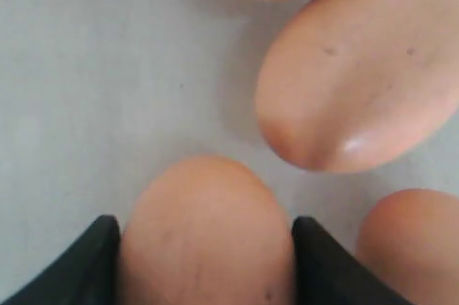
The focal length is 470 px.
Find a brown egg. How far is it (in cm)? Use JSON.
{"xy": [206, 286], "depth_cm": 8.7}
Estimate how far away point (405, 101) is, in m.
0.098
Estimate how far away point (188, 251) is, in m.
0.089
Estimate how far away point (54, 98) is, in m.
0.128
